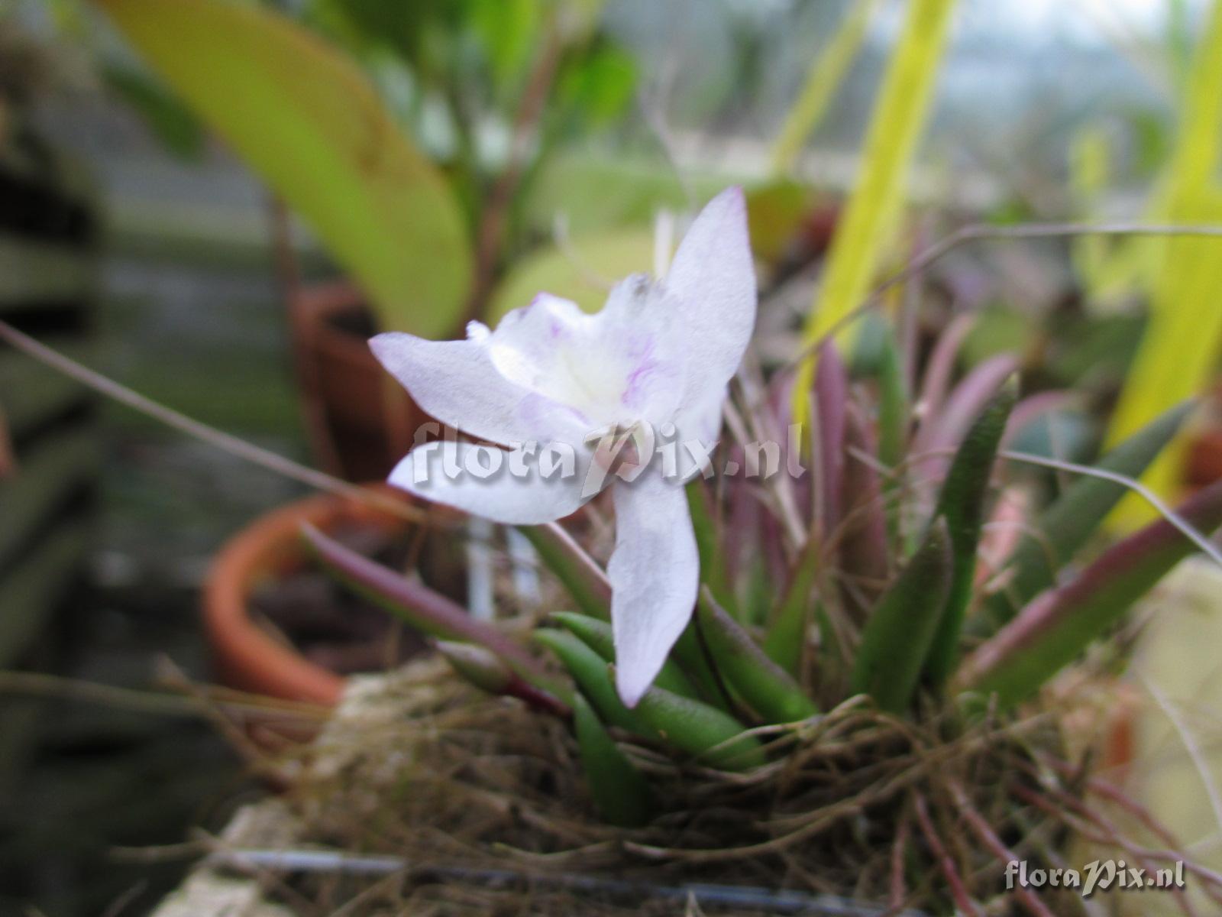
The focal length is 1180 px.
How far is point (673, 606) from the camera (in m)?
0.11
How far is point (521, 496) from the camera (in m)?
0.11
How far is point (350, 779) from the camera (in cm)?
17.3
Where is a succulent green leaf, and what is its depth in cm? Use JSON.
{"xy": [967, 521], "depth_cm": 13.2}
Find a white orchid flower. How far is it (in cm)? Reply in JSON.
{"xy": [586, 397], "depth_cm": 11.4}
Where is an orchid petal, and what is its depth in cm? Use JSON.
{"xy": [649, 580], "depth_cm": 10.8}
